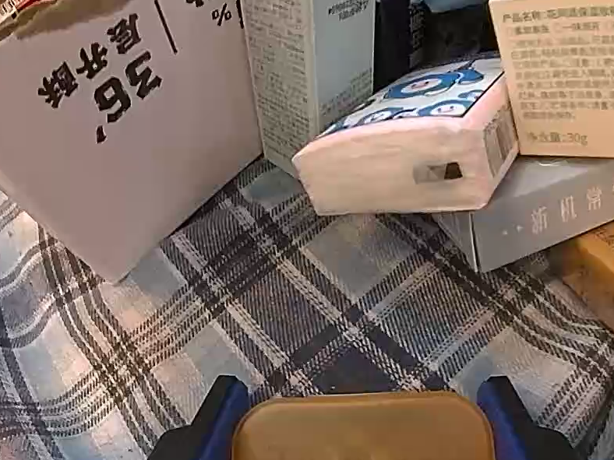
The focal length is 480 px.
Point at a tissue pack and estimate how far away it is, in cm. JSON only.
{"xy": [410, 157], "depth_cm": 10.6}
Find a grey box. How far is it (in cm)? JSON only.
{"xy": [550, 212], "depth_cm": 11.6}
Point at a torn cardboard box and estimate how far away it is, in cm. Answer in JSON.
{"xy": [90, 126], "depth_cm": 10.4}
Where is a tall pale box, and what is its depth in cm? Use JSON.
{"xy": [301, 32], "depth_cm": 11.0}
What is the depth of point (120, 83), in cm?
10.5
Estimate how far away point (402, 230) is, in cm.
15.1
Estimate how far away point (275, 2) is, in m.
0.108
